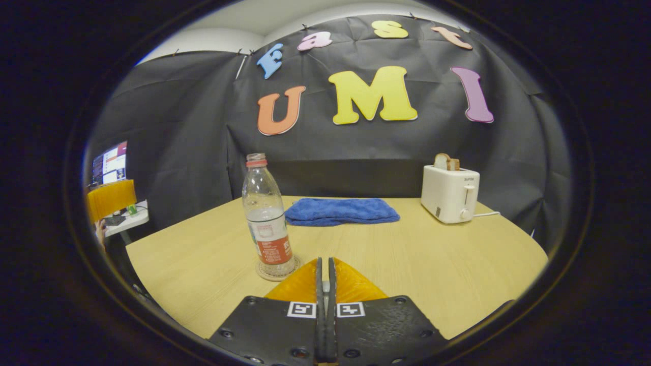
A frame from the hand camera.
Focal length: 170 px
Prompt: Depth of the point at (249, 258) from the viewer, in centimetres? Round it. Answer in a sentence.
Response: In camera coordinates, the point at (249, 258) has a depth of 29 cm.

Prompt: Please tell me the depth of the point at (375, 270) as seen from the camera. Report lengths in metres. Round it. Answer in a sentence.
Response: From the lens, the point at (375, 270) is about 0.25 m away.

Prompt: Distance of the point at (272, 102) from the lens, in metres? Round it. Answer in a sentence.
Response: From the lens, the point at (272, 102) is about 0.82 m away.

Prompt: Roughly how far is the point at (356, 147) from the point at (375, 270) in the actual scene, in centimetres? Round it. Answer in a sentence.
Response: The point at (375, 270) lies at a distance from the point at (356, 147) of about 57 cm.

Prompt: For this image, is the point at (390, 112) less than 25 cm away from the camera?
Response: No

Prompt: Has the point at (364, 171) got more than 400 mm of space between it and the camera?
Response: Yes

